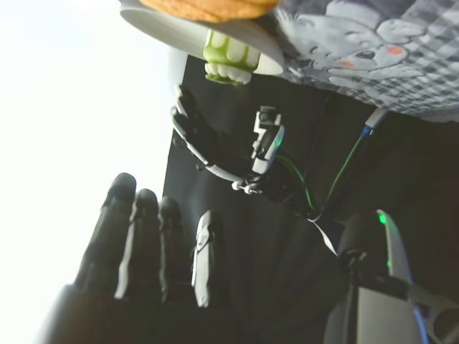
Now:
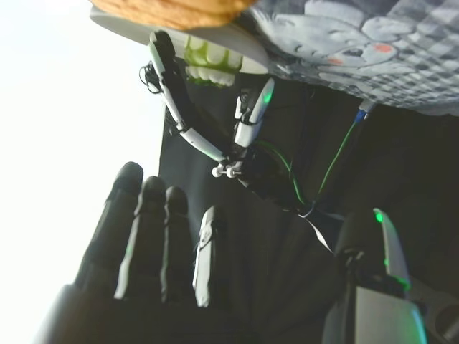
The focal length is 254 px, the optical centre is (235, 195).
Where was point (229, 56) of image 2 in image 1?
[247, 55]
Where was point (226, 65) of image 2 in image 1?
[245, 63]
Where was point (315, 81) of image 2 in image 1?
[325, 85]
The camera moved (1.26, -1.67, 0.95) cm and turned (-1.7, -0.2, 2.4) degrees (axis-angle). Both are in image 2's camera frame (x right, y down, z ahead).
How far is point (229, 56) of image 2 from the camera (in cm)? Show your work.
In image 1: (247, 55)
Lens distortion: too large to triangulate
Estimated depth ≈ 22.9 cm
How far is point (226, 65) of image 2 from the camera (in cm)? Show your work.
In image 1: (245, 63)
Lens distortion: small
Without the rotation = (245, 63) rotated by (1.7, 0.2, -2.4) degrees = (240, 53)
Disparity in x = 240 - 226 = 14 px
Pixels from centre = 240 - 235 = 5 px
Depth = (focal length * move right - pixels from centre * move ahead) / disparity = (254 * 1.26 - 5 * 0.95) / 14 = (320.04 - 4.75) / 14 = 315.29 / 14 = 22.5 cm
